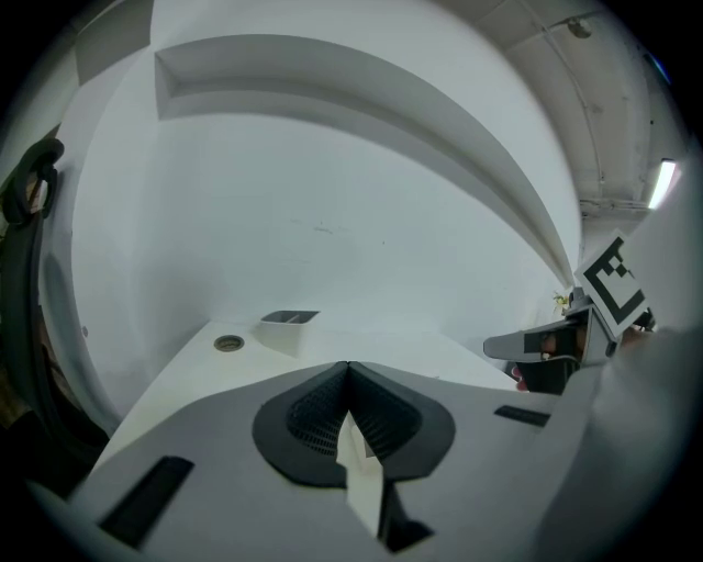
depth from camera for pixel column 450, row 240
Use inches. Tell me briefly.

The camera is separated from pixel column 450, row 240 by 19.4 inches.

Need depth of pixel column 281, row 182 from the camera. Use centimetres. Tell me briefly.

In this image, the depth of pixel column 281, row 182 is roughly 33.4 centimetres.

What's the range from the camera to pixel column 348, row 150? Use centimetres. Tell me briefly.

In this image, the depth of pixel column 348, row 150 is roughly 35.1 centimetres.

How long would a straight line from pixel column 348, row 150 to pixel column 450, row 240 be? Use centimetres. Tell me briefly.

Going straight from pixel column 348, row 150 to pixel column 450, row 240 covers 41.4 centimetres.

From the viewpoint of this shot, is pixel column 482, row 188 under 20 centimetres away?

no

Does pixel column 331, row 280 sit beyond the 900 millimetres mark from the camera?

no

